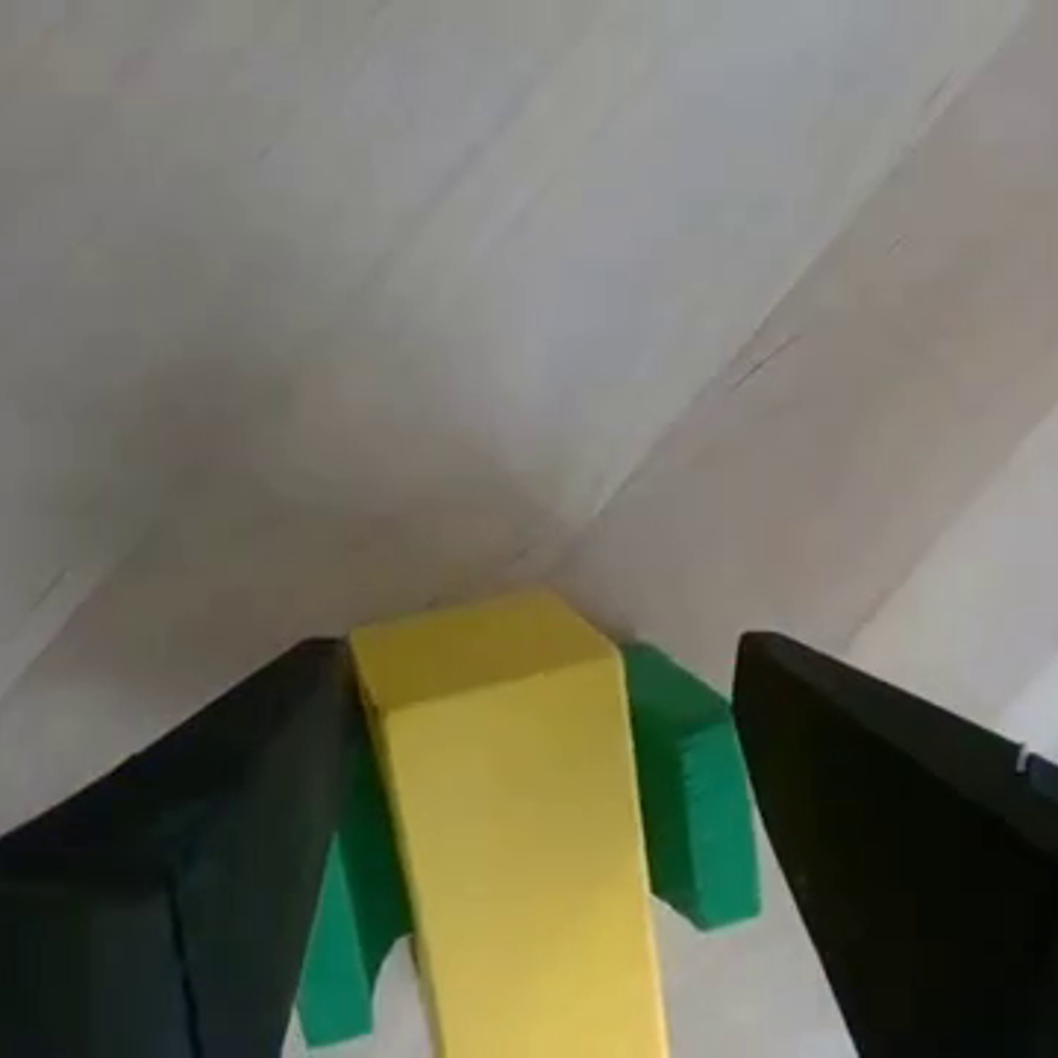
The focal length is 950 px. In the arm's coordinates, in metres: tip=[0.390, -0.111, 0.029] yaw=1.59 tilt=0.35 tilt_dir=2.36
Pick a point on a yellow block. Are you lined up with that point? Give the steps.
Yellow block: pixel (501, 809)
Spot straight below the gripper: (523, 692)
Error right in the image ~ -0.002 m
Error up in the image ~ -0.014 m
Image right, in the arm's axes = (cos(yaw), sin(yaw)) = (cos(1.59), sin(1.59)) = (-0.019, 1.000)
Image up, in the arm's axes = (-sin(yaw), cos(yaw)) = (-1.000, -0.019)
Move = error right * image right + error up * image up = -0.002 * (-0.019, 1.000) + (-0.014) * (-1.000, -0.019) = (0.014, -0.002) m
Goal = tip + move = (0.390, -0.111) + (0.014, -0.002) = (0.404, -0.113) m
Distance to move = sqrt(0.014**2 + (-0.002)**2) = 0.014 m
Lined up (within 0.02 m)? 0.014 < 0.02, so yes
